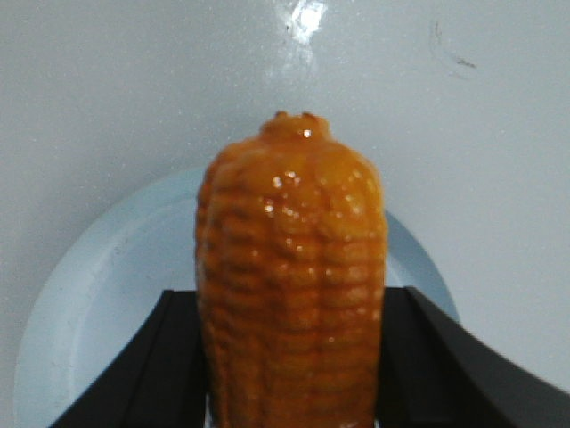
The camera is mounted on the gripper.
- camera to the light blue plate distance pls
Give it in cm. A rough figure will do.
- 19 centimetres
